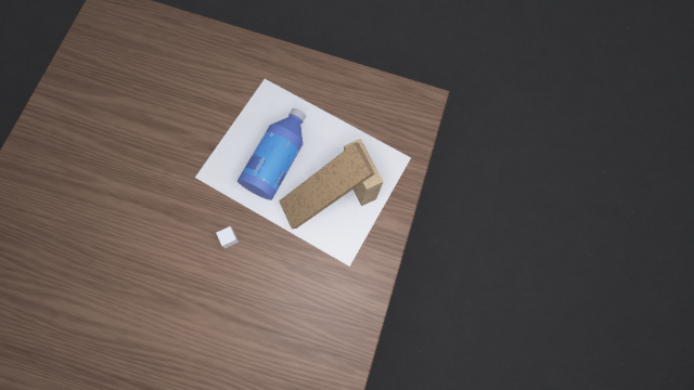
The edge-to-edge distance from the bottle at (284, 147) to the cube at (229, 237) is 3 in.
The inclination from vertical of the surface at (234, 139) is 90°.
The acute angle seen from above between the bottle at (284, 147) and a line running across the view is 64°.
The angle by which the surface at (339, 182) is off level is 42°.
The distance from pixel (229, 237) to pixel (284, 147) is 7 in.
